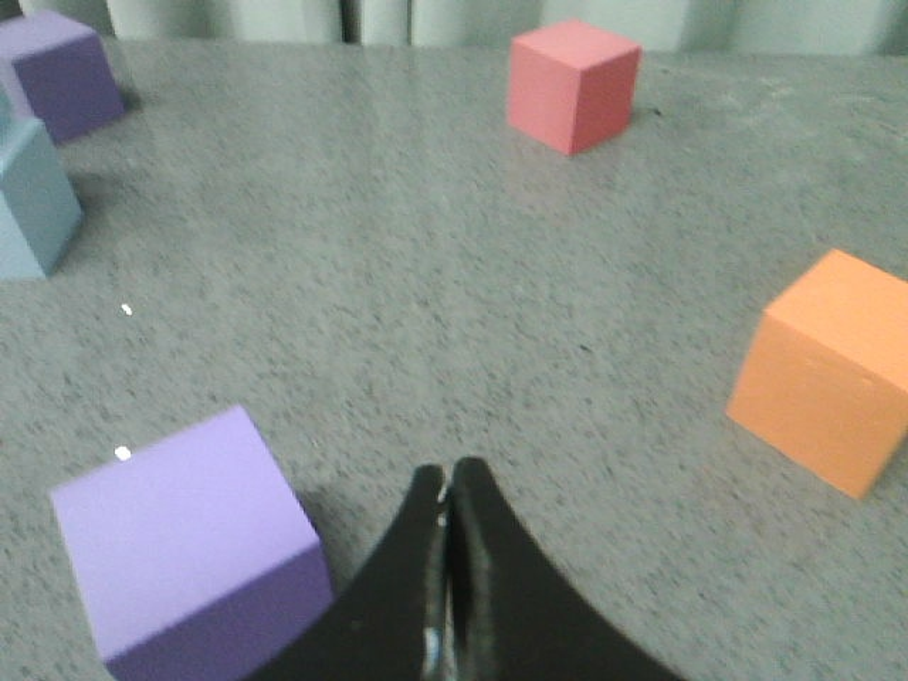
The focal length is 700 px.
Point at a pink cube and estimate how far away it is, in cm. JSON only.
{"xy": [572, 67], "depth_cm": 43.8}
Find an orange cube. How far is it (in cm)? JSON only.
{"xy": [820, 390], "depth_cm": 27.0}
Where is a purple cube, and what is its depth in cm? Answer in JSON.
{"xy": [193, 545], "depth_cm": 19.9}
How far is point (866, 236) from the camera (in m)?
0.41
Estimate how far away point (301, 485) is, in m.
0.28
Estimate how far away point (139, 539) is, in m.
0.20
